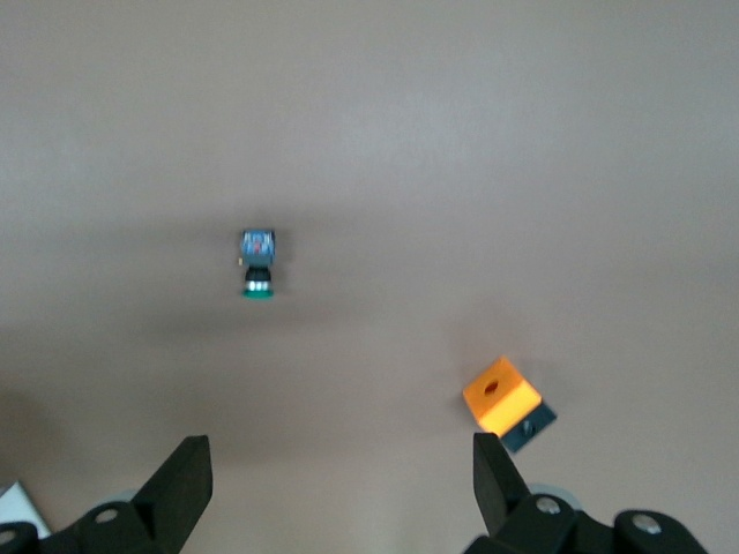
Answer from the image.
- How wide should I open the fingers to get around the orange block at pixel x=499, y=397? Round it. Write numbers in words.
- Seven centimetres.
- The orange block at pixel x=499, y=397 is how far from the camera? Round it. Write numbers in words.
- Fifty-two centimetres.
